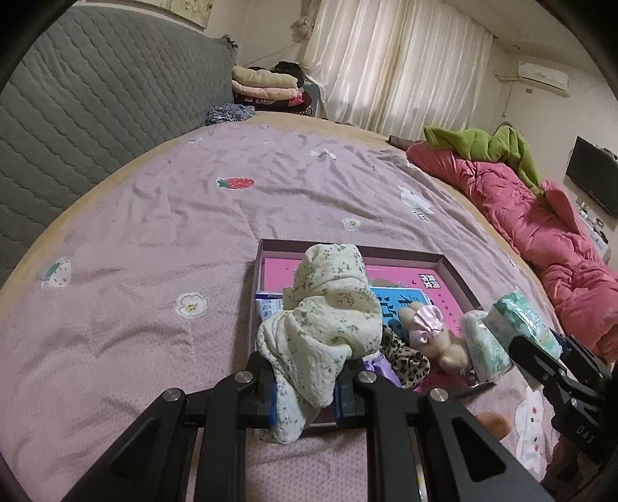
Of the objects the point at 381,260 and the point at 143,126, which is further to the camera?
the point at 143,126

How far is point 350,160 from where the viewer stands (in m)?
0.68

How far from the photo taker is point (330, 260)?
0.10 meters

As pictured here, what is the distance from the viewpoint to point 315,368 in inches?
2.96

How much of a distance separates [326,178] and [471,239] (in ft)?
1.30

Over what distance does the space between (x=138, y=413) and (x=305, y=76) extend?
2.86m

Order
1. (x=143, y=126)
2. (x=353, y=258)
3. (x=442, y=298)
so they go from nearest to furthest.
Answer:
(x=353, y=258)
(x=442, y=298)
(x=143, y=126)

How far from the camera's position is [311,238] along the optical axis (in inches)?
14.46

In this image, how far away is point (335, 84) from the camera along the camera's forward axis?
1993 mm

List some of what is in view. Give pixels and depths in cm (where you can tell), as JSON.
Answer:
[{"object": "grey quilted headboard", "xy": [96, 96]}, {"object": "shallow box", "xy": [443, 260], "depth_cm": 35.5}, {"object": "cream floral cloth", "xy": [328, 320], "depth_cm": 8.3}, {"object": "pink quilt", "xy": [541, 231]}, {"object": "wrinkled lilac bedspread", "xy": [154, 216], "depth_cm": 32.1}, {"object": "small plush bear", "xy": [429, 331], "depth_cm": 22.1}]

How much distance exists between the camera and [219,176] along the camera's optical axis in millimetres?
455

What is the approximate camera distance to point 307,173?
1.725 feet

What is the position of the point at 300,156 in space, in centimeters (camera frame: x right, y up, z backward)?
(-1.6, 31.4, -60.6)

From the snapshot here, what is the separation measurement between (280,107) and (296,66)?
3.504ft

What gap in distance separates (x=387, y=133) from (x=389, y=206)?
247.8cm

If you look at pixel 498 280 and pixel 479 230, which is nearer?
pixel 498 280

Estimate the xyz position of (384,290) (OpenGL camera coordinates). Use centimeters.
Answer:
(10.5, -2.8, -30.8)

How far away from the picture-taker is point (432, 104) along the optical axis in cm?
203.7
